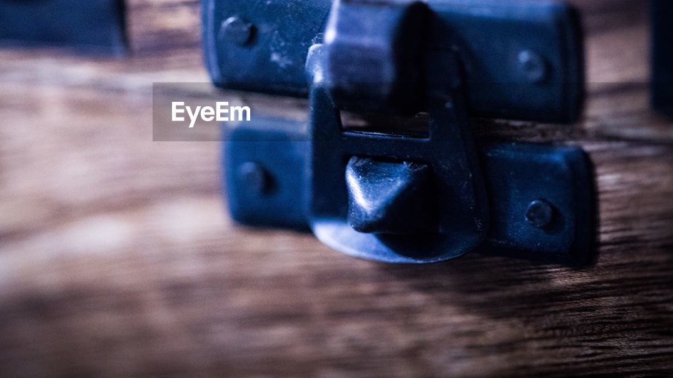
<question>is the metal latch behind the point at (80, 238) depth-wise</question>
<answer>no</answer>
<question>How far into the scene is the point at (164, 69), counting from the camera, in centimeters?</question>
<answer>The point at (164, 69) sits about 12.8 centimeters away.</answer>
<question>What's the distance from my viewpoint to the point at (609, 130), in centimeters?</question>
<answer>It's 10.8 centimeters away.</answer>
<question>what depth is the point at (544, 8) at
In centimeters, please.</question>
<answer>10.3 centimeters or so.</answer>
<question>Tell me how far it is between the point at (609, 130) and the metal latch at (401, 82). In centimeters, please.</question>
<answer>roughly 2.1 centimeters</answer>
<question>Using depth, how far is the point at (544, 8) from the point at (164, 69), in centimeters?</question>
<answer>The distance is about 4.3 centimeters.</answer>
